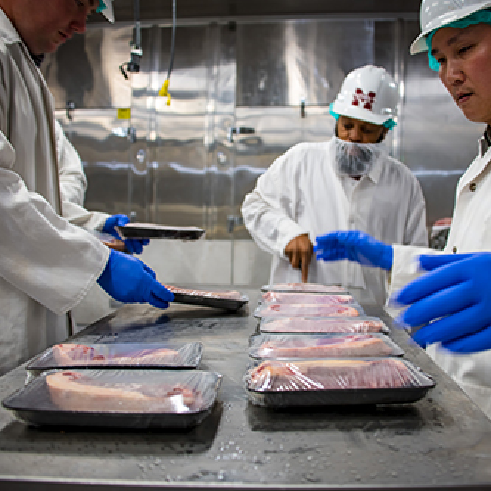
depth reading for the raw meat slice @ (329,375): 665 mm
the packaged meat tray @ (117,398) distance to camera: 594 mm
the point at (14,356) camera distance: 945 mm
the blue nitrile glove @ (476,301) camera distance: 704 mm
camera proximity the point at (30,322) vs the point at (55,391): The point at (55,391)
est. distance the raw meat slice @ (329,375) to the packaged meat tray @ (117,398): 251 mm
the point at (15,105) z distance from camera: 996 mm
